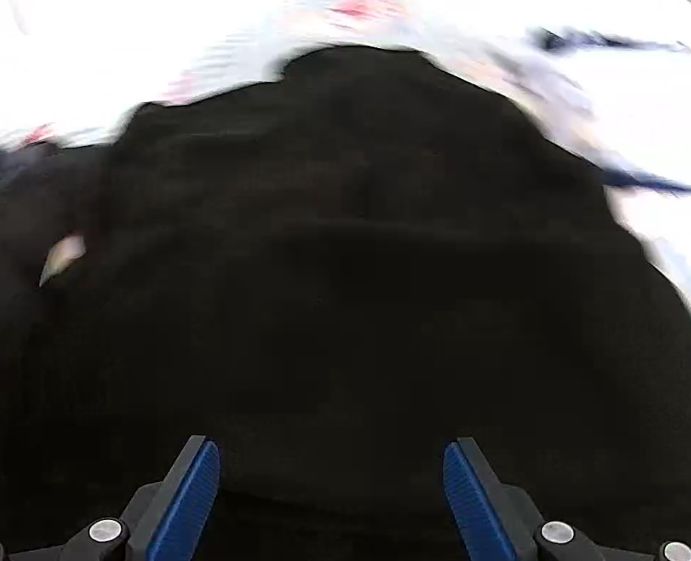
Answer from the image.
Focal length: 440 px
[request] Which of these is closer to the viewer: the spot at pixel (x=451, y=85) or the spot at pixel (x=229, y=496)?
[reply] spot at pixel (x=229, y=496)
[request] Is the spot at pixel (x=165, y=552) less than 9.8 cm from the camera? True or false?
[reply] True
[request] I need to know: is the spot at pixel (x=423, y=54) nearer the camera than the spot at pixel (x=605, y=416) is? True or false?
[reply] False
